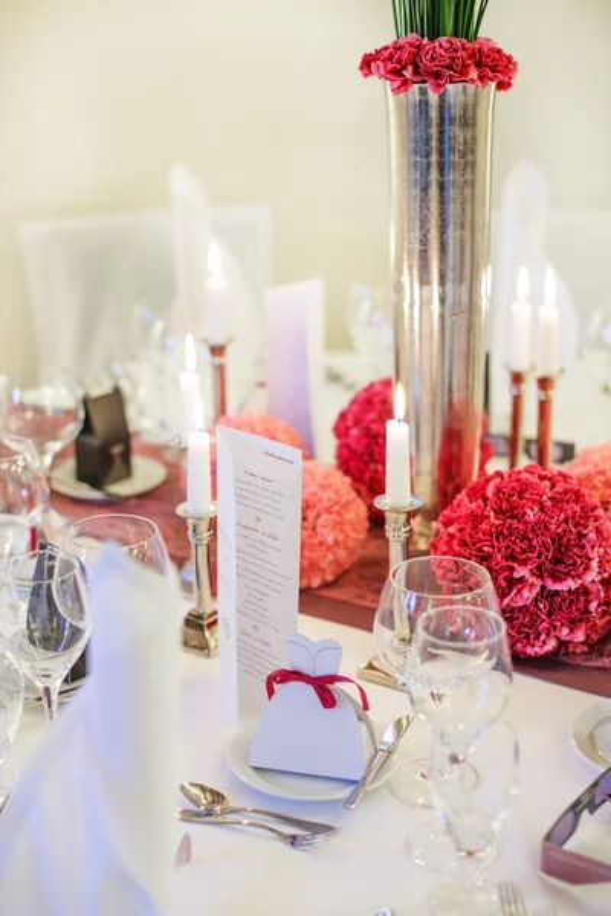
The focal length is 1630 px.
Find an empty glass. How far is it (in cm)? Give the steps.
Position in the image: (400, 625)
Edges: (397, 796), (434, 557)
Size in pixels = sqrt((434 - 397)^2 + (796 - 557)^2) = 242 px
Real size: about 17.3 cm
Distance = focal length * real size / size in pixels = 1630 * 17.3 / 242 = 116.5 cm
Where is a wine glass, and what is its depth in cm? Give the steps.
Position in the image: (455, 696)
Edges: (434, 867), (468, 605)
Size in pixels = sqrt((468 - 434)^2 + (867 - 605)^2) = 264 px
Real size: about 17.5 cm
Distance = focal length * real size / size in pixels = 1630 * 17.5 / 264 = 108.0 cm
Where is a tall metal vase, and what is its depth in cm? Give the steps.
Position in the image: (442, 277)
Edges: (429, 530), (442, 93)
Size in pixels = sqrt((442 - 429)^2 + (530 - 93)^2) = 437 px
Real size: about 38.6 cm
Distance = focal length * real size / size in pixels = 1630 * 38.6 / 437 = 144.0 cm
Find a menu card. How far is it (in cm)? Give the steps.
Position in the image: (257, 561)
Edges: (251, 716), (257, 435)
Size in pixels = sqrt((257 - 251)^2 + (716 - 435)^2) = 281 px
Real size: about 21.1 cm
Distance = focal length * real size / size in pixels = 1630 * 21.1 / 281 = 122.4 cm
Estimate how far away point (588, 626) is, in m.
1.308
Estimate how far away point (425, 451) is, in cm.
149.7
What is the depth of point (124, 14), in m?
2.751
